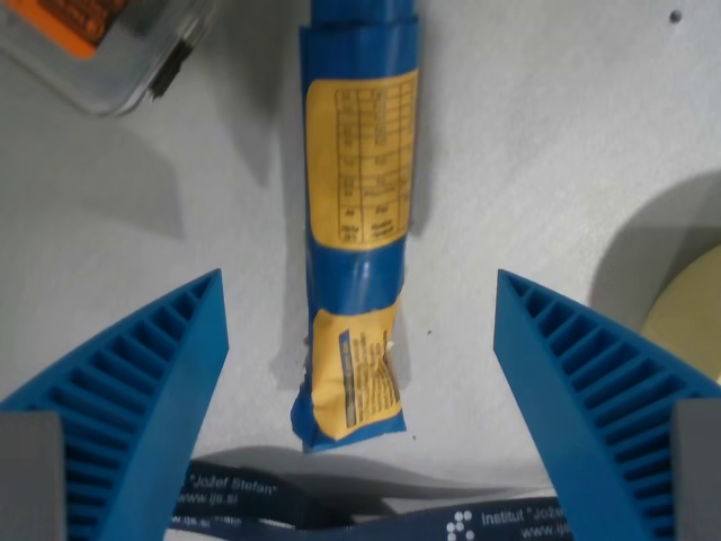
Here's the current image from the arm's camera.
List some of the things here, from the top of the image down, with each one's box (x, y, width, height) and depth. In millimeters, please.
1. blue plastic tube package: [292, 0, 127, 451]; 178 mm
2. clear plastic box: [0, 0, 214, 115]; 191 mm
3. yellow round object: [642, 247, 79, 136]; 235 mm
4. dark blue lanyard: [170, 462, 403, 79]; 266 mm

